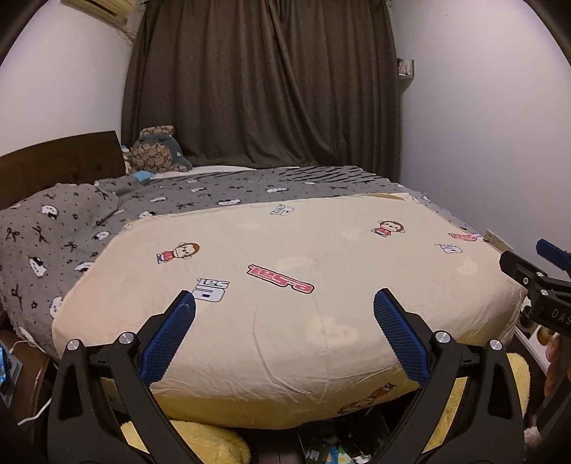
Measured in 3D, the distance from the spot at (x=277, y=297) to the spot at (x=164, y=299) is 0.7 ft.
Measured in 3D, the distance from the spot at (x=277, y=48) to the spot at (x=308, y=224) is 5.3 ft.
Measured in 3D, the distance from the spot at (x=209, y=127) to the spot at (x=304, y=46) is 3.6 ft.
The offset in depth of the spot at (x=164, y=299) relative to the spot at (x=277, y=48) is -3.2 ft.
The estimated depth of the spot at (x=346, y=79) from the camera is 5.1 ft.
